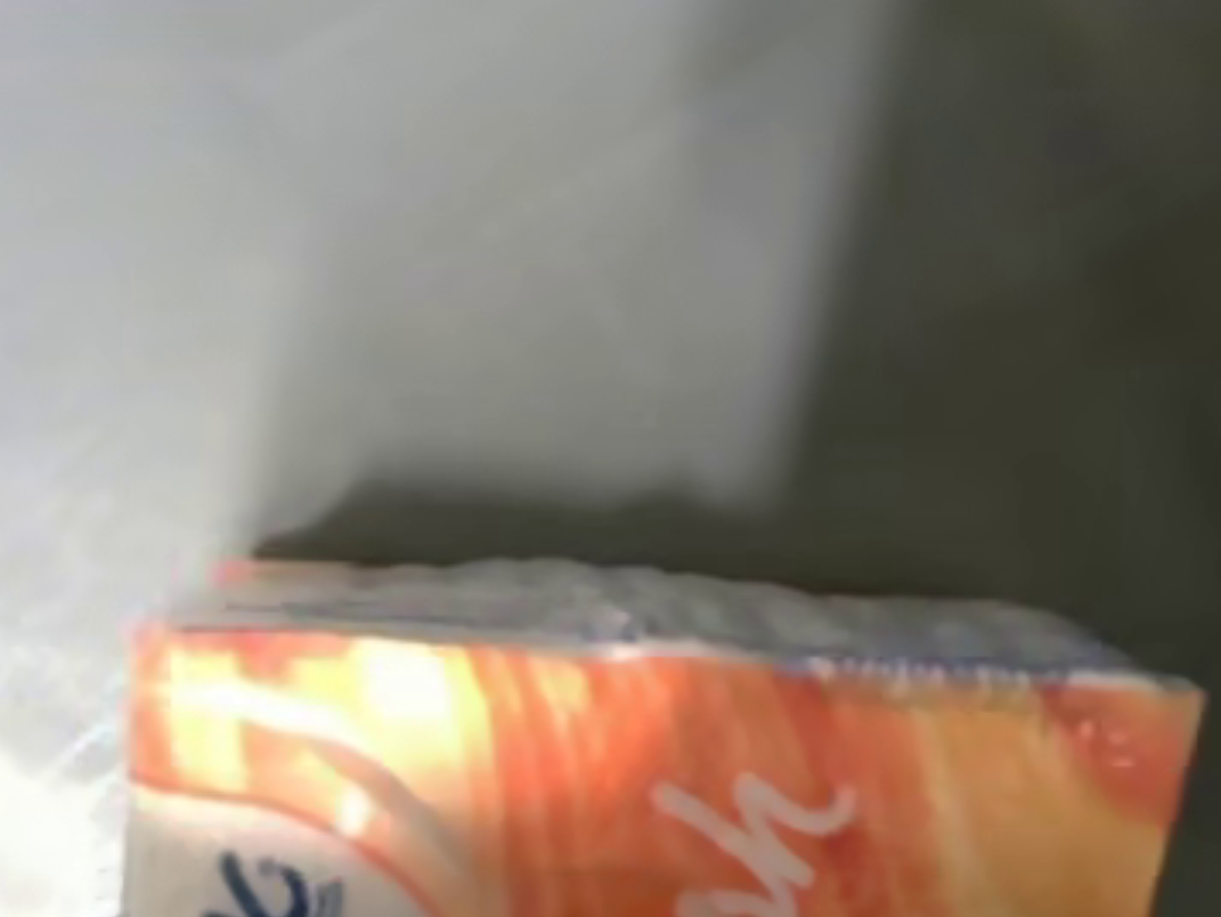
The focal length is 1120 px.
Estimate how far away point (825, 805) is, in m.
0.069
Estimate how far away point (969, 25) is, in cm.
9.8
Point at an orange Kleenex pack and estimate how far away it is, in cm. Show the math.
Pixel: (644, 870)
Endpoints: (128, 869), (1157, 869)
Size in the image = 1157 − 128 = 1029 px
Real size ≈ 6.6 cm
Depth = focal length × real size / size in the image = 1120 × 6.6 / 1029 = 7.2 cm
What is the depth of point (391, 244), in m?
0.094
